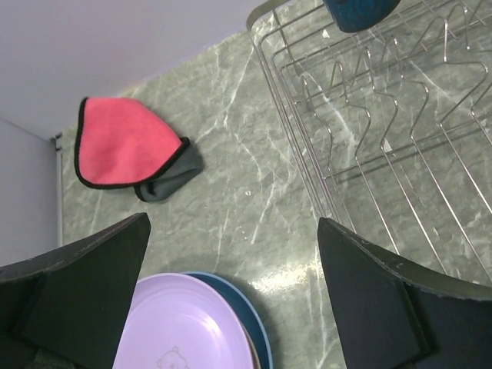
**Is it at most 10 centimeters in a straight line from the gripper's fingertips to the rack at pixel x=383, y=105?**
no

**To get the lavender plate at pixel x=181, y=326 to the mug, which way does it have to go in the frame: down or up?**
up

**Does going left move the gripper away from the lavender plate at pixel x=181, y=326?**
no

**The mug stays put; if you carried the blue plate at pixel x=236, y=299 there, would you move it right or left across the image?**
right

**In the image, to move the blue plate at pixel x=236, y=299 to the mug, is the direction down or up?**
up

